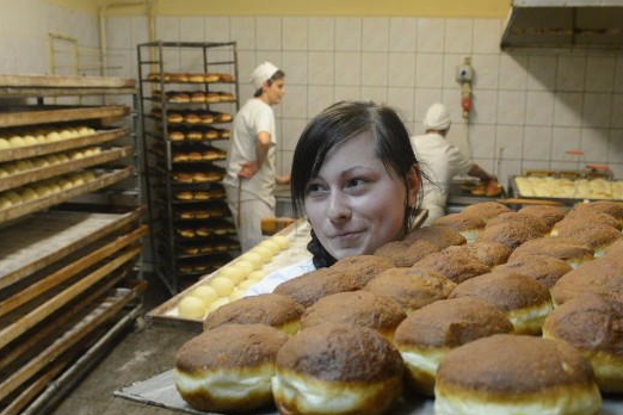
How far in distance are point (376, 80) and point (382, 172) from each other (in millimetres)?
4144

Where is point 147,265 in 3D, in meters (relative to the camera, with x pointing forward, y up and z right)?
(5.72, -0.50, -1.40)

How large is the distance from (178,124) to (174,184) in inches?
17.5

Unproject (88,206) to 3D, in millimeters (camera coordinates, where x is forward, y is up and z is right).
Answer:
(4302, 3, -1421)

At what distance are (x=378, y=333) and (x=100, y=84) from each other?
11.1 feet

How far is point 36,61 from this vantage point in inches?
179

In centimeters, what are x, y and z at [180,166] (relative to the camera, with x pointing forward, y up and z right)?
(509, 31, -99)

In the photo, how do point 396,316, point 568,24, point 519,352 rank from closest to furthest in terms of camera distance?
point 519,352
point 396,316
point 568,24

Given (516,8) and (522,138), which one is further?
(522,138)

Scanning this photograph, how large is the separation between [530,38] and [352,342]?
4264 millimetres

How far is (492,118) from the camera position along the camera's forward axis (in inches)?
198

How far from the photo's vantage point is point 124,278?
452cm

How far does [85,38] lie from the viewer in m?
5.27

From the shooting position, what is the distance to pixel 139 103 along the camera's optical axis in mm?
4494

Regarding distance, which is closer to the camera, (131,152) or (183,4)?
(131,152)

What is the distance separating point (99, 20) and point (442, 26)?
277cm

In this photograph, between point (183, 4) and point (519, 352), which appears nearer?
point (519, 352)

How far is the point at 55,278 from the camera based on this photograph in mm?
3257

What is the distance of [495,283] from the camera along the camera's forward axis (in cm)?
85

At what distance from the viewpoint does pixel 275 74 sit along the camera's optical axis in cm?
479

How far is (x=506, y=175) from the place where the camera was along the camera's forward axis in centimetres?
505

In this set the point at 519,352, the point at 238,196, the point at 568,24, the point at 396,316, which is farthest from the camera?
the point at 238,196

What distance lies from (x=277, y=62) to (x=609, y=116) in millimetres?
2620
